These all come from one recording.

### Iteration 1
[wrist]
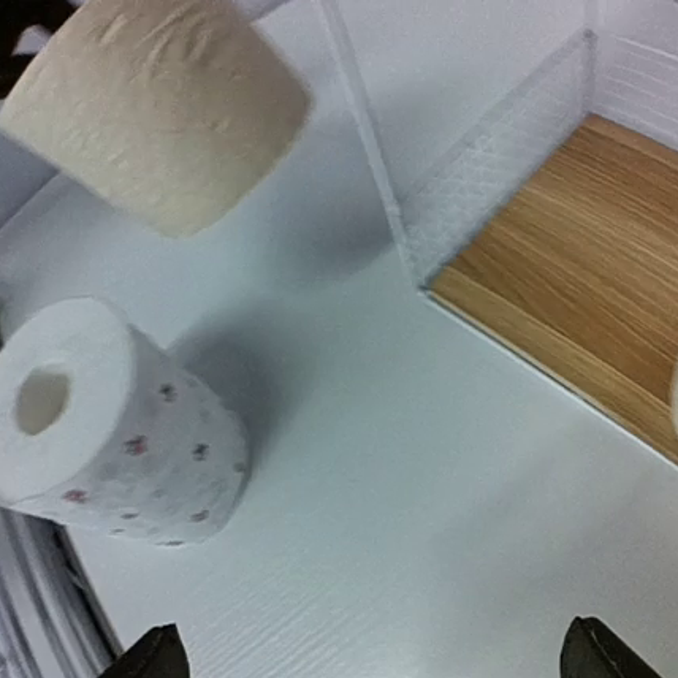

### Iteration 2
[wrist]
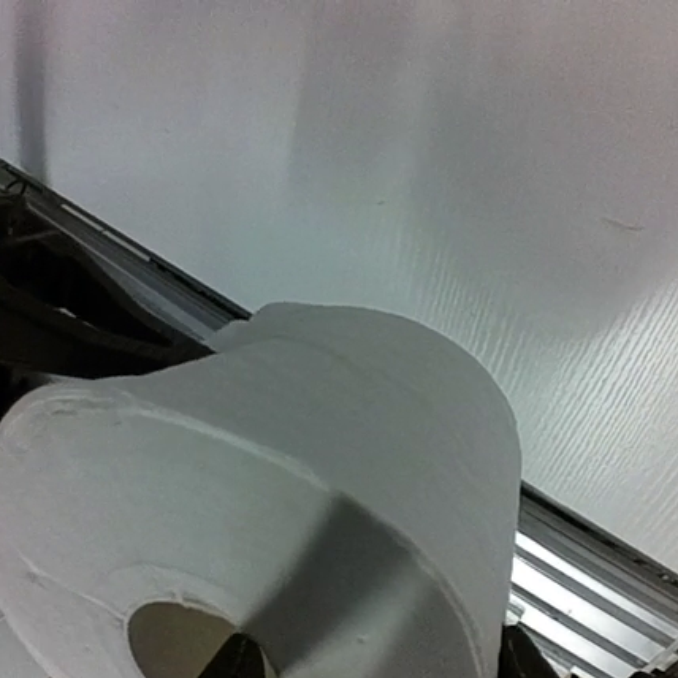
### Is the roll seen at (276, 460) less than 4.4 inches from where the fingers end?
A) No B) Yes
B

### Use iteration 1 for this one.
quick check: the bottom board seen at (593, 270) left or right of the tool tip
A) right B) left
A

